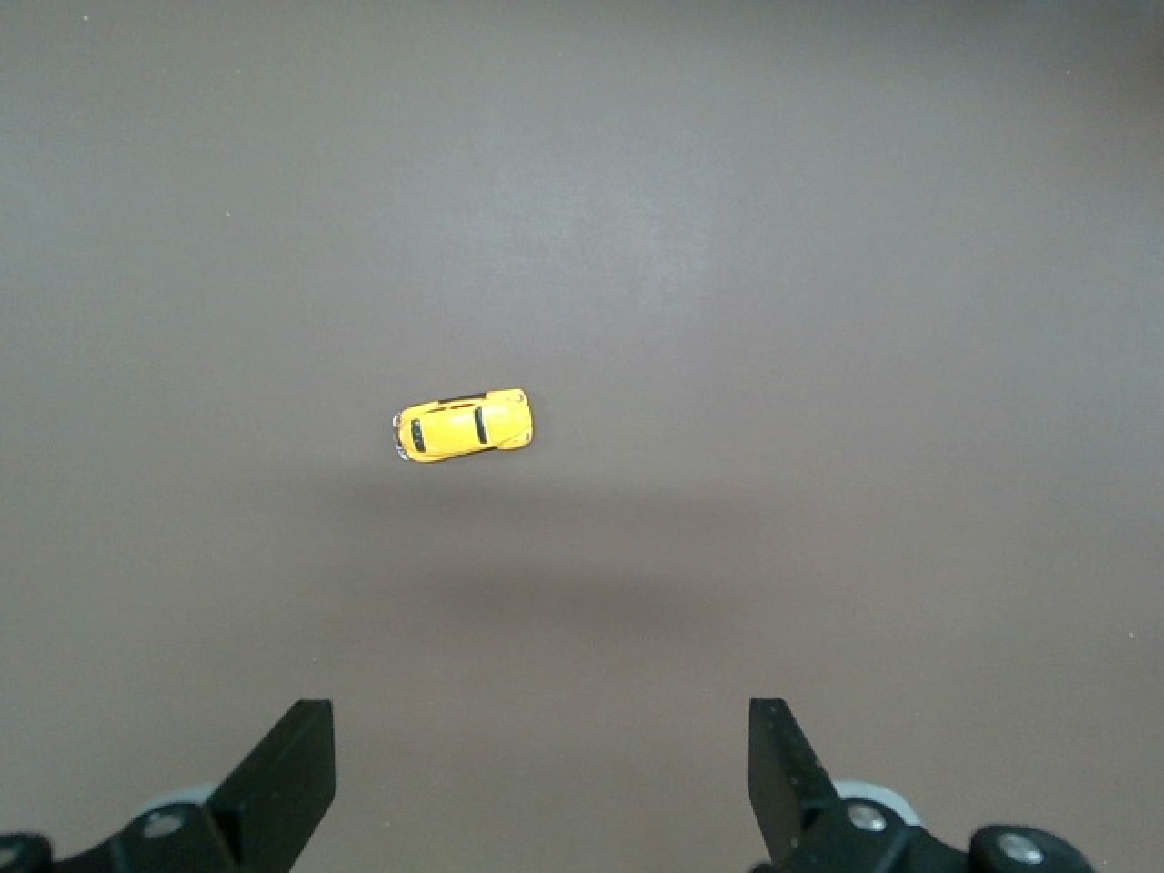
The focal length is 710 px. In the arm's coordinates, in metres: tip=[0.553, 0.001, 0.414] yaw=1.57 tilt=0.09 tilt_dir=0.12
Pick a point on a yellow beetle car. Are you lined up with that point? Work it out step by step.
Yellow beetle car: at (495, 419)
Where the gripper would land: (569, 431)
Gap right in the image ≈ -0.056 m
Gap up in the image ≈ 0.016 m
Image right, in the arm's axes = (cos(yaw), sin(yaw)) = (cos(1.57), sin(1.57)) = (0.001, 1.000)
Image up, in the arm's axes = (-sin(yaw), cos(yaw)) = (-1.000, 0.001)
Move = gap right × image right + gap up × image up = -0.056 × (0.001, 1.000) + 0.016 × (-1.000, 0.001) = (-0.016, -0.056) m
Goal = tip + move = (0.553, 0.001) + (-0.016, -0.056) = (0.537, -0.055) m
Length of the move = √((-0.016)² + (-0.056)²) = 0.058 m
Lined up (within 0.02 m)? 0.058 ≥ 0.02, so no
